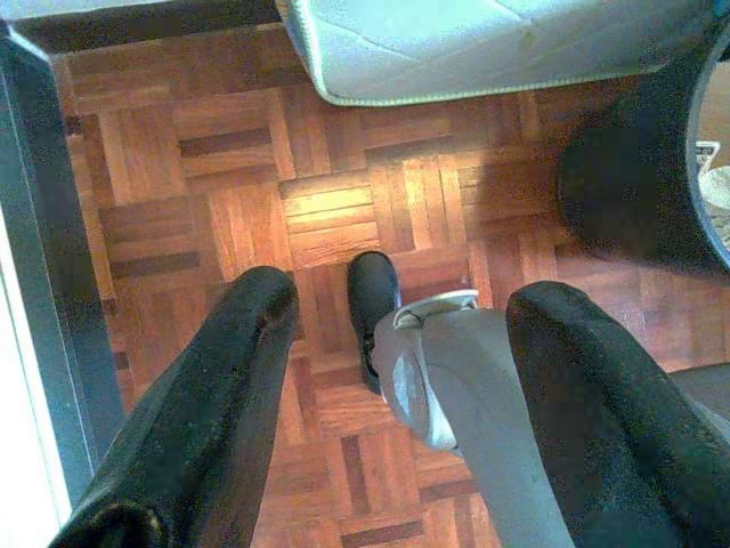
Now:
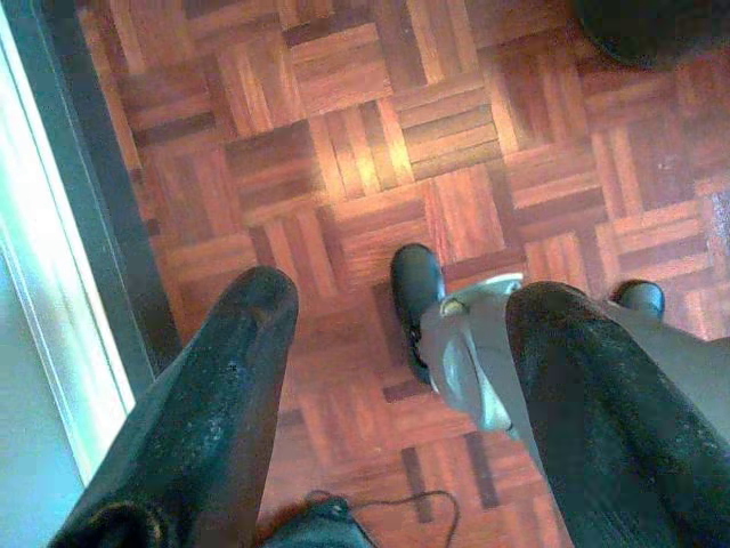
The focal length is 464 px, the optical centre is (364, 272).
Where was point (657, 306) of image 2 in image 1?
hidden
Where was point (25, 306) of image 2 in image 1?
out of view
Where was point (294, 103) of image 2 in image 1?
[282, 254]
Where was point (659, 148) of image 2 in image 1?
hidden
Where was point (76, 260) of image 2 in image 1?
[35, 416]
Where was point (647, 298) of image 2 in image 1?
hidden
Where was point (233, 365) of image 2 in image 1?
on the gripper
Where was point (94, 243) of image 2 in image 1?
[56, 397]
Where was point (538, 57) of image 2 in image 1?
[522, 238]
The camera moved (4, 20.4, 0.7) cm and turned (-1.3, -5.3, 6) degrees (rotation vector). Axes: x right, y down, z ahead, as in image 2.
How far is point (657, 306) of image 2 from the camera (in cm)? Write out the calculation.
Match in image 1: hidden, so can't triangulate
Depth by eye ≈ 64.5 cm
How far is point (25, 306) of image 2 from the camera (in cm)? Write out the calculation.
Match in image 1: out of view, so can't triangulate
Depth by eye ≈ 53.2 cm
